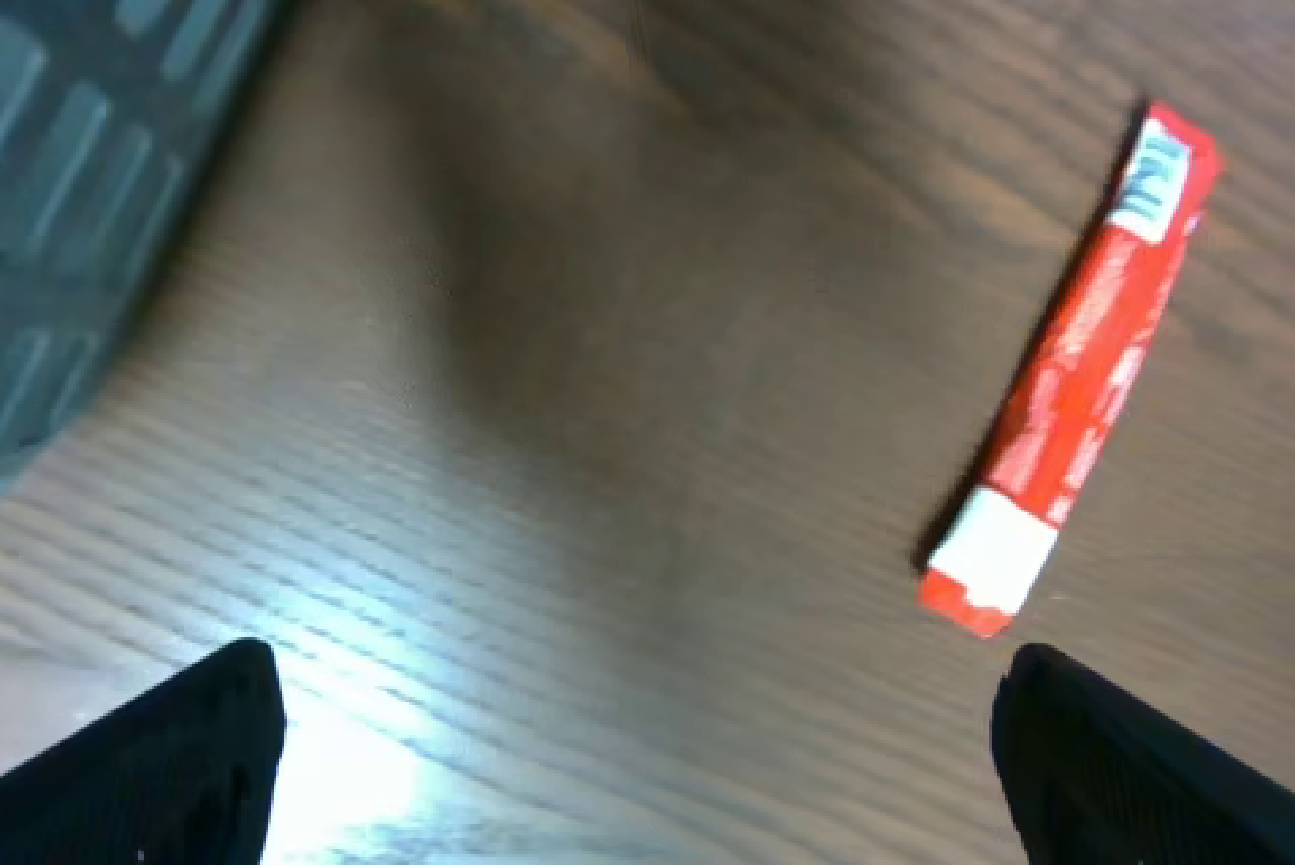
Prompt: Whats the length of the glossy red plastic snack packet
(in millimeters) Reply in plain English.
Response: I'd put the glossy red plastic snack packet at 156 millimetres.

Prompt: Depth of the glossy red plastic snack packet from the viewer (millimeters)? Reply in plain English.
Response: It's 238 millimetres away.

